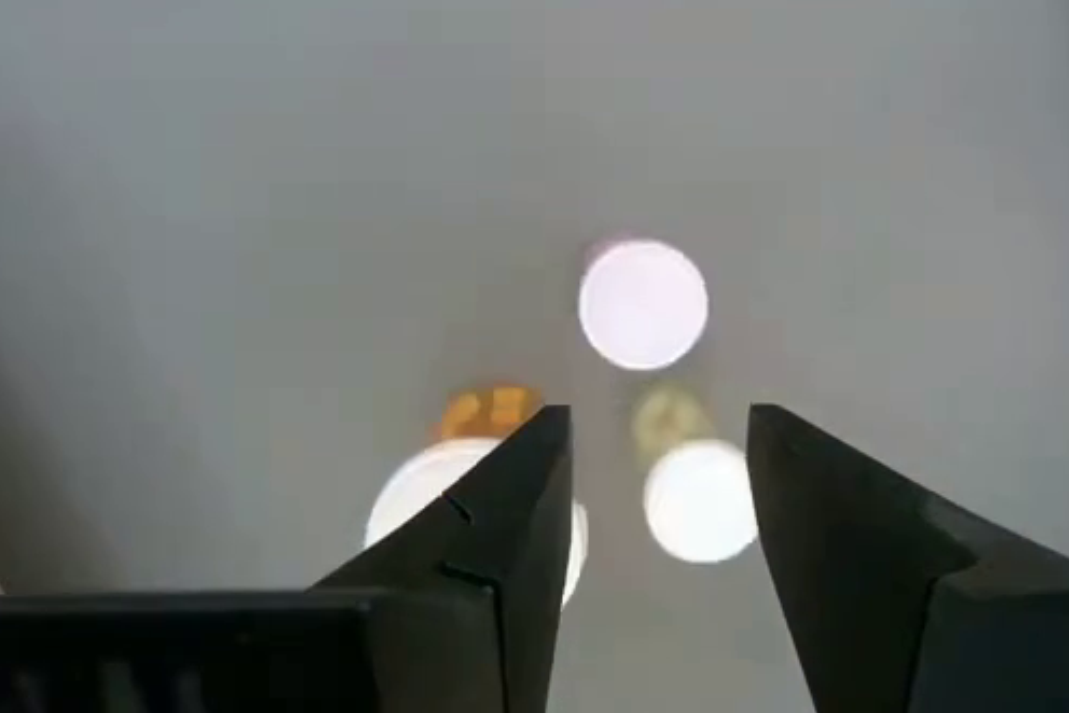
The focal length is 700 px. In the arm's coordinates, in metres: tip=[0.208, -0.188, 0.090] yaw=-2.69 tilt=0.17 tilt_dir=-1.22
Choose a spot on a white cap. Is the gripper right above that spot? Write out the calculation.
White cap: at (645, 298)
Going straight down, the gripper lands at: (659, 383)
Gap right in the image ≈ -0.004 m
Gap up in the image ≈ 0.017 m
Image right, in the arm's axes = (cos(yaw), sin(yaw)) = (cos(-2.69), sin(-2.69)) = (-0.900, -0.436)
Image up, in the arm's axes = (-sin(yaw), cos(yaw)) = (0.436, -0.900)
Move = gap right * image right + gap up * image up = -0.004 * (-0.900, -0.436) + 0.017 * (0.436, -0.900) = (0.011, -0.014) m
Goal = tip + move = (0.208, -0.188) + (0.011, -0.014) = (0.219, -0.202) m
Length of the move = sqrt(0.011^2 + (-0.014)^2) = 0.018 m
Lined up (within 0.02 m)? 0.018 < 0.02, so yes
